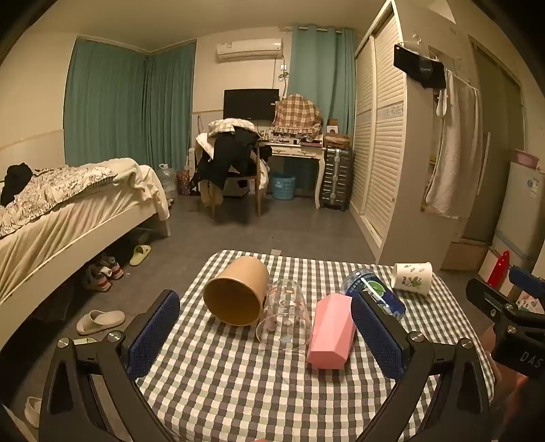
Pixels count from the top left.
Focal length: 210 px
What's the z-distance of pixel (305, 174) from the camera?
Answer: It's roughly 2576 mm from the lens.
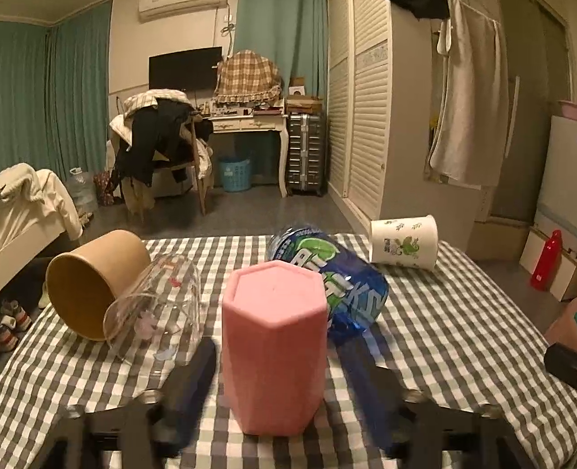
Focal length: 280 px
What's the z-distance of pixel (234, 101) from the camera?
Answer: It's roughly 2220 mm from the lens.
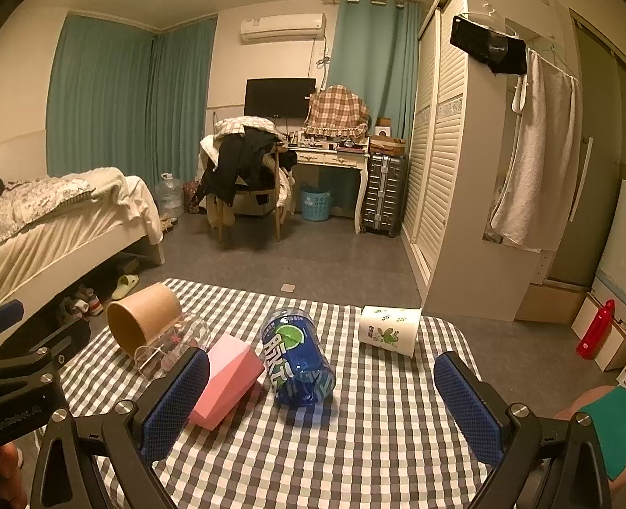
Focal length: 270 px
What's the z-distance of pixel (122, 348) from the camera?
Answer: It's roughly 297 mm from the lens.
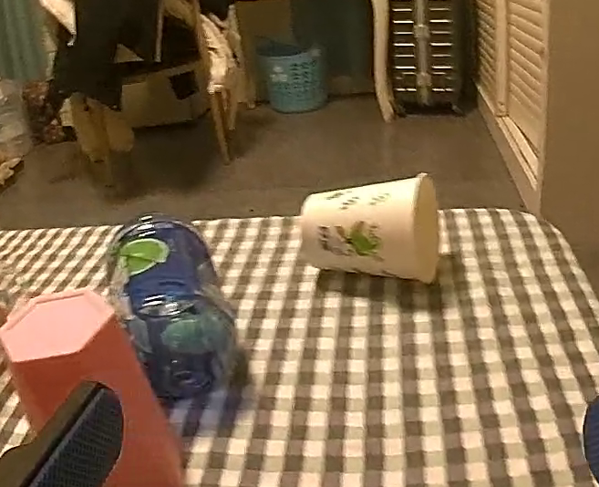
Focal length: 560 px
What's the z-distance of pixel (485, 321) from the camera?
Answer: It's roughly 326 mm from the lens.
